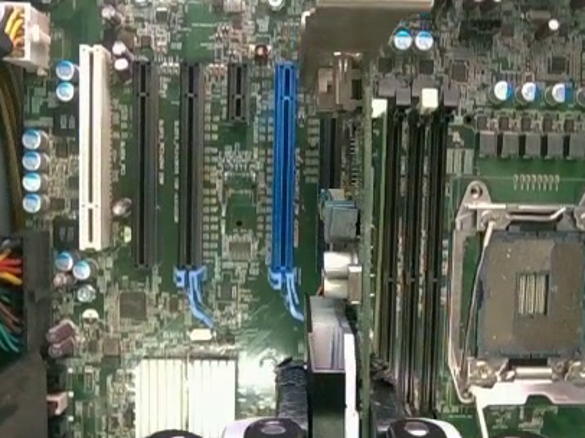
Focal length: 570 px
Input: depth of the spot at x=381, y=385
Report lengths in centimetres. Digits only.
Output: 13.7
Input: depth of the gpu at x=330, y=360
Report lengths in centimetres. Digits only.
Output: 13.4
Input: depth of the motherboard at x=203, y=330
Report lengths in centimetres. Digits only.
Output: 25.7
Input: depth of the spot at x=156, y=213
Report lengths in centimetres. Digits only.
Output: 25.4
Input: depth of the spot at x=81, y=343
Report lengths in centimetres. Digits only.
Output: 25.8
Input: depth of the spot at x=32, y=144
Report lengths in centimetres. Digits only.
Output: 24.2
